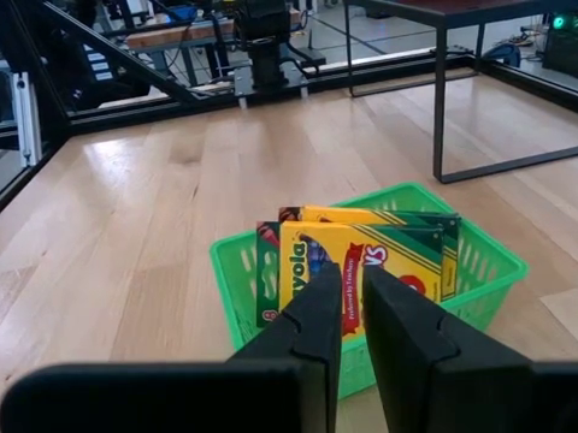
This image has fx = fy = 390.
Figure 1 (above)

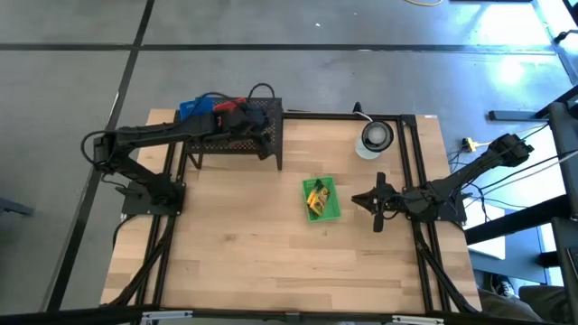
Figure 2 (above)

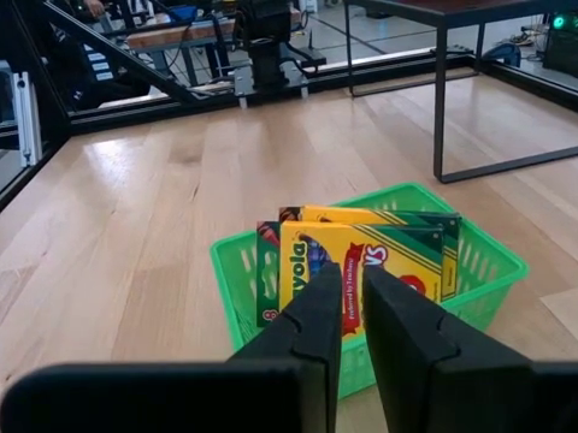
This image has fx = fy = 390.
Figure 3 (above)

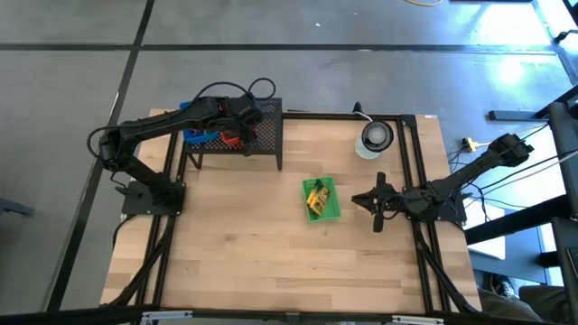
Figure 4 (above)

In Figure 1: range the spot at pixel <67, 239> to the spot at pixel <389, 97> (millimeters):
480
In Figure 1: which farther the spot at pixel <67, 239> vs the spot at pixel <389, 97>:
spot at pixel <389, 97>
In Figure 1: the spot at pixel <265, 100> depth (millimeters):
674
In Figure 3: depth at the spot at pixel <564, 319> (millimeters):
228
